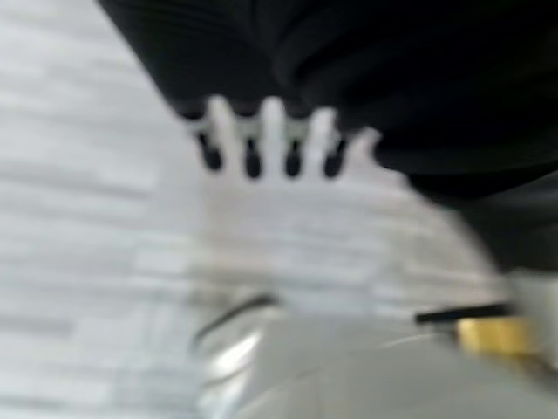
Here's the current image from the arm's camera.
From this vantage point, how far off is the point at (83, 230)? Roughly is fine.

Somewhere near 51 cm.

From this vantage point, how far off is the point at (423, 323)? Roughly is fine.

Somewhere near 59 cm.

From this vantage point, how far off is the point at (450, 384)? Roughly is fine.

Somewhere near 12 cm.

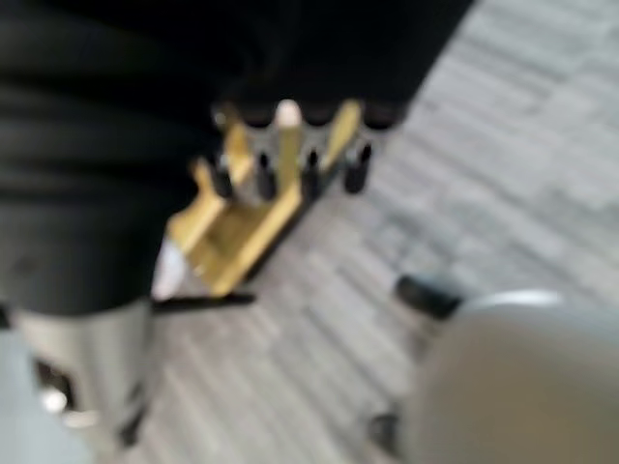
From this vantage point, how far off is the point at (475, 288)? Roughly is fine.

Somewhere near 56 cm.

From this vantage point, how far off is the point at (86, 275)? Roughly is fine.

Somewhere near 9 cm.

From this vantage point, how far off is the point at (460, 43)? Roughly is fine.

Somewhere near 65 cm.

